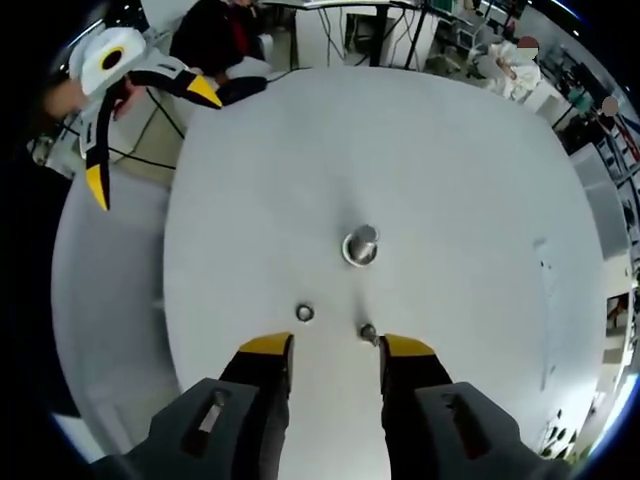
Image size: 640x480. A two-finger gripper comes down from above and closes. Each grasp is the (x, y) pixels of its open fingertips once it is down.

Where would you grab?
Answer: [[335, 232], [387, 259]]

